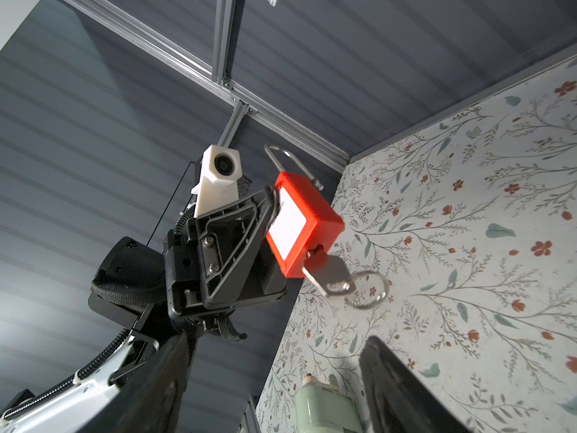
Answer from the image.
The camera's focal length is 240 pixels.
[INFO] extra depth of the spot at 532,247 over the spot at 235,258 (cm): 11.7
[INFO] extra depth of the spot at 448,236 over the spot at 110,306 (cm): 13.6
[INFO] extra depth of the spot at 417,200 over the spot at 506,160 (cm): 11.3
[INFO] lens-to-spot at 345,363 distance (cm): 43.8
